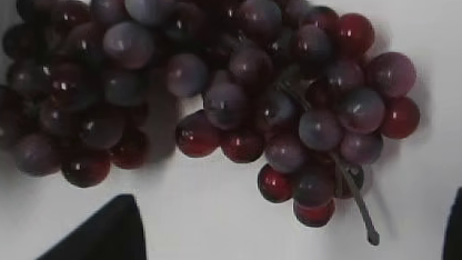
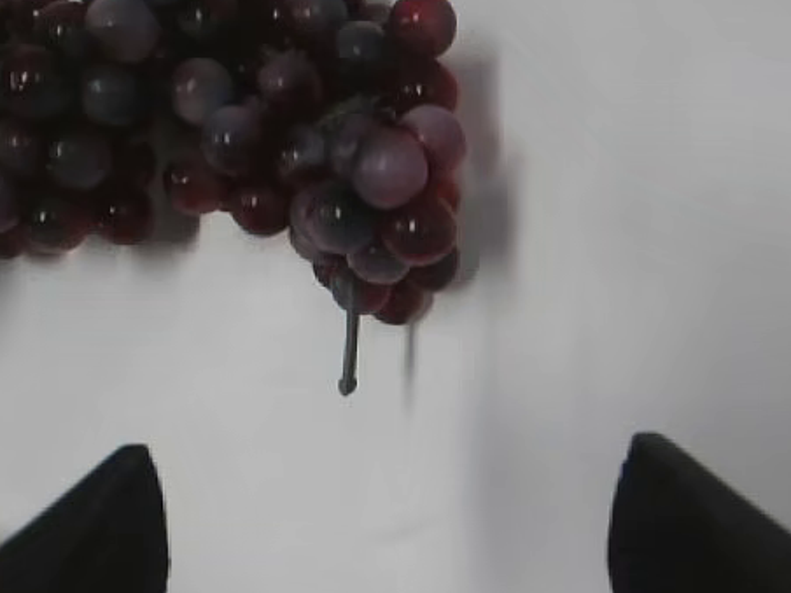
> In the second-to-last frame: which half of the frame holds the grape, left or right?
right
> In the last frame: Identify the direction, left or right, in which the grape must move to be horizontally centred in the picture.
right
